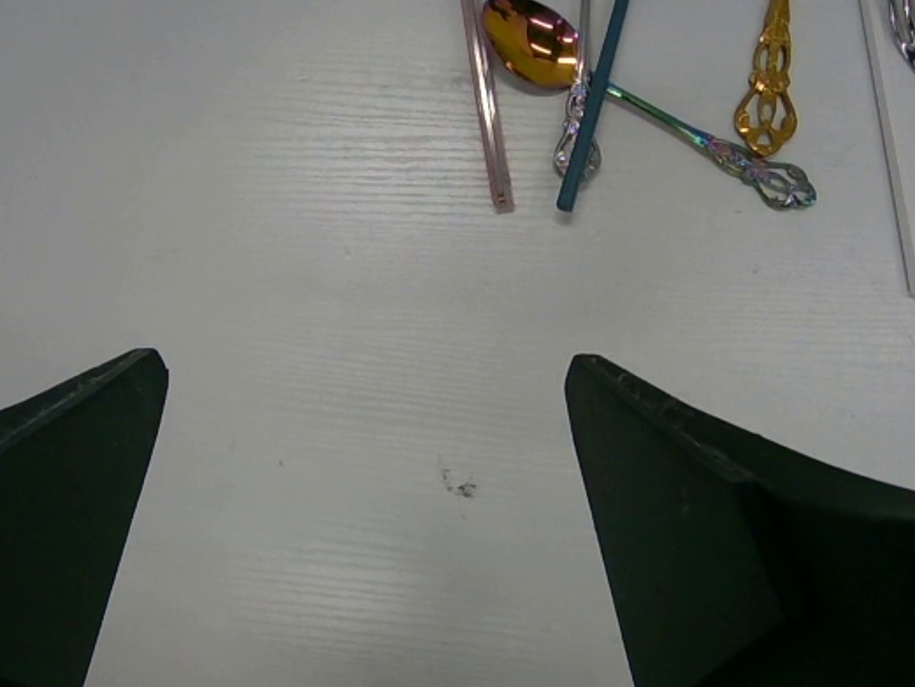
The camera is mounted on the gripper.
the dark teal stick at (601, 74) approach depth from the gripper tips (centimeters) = 18.3
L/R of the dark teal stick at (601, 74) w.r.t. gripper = right
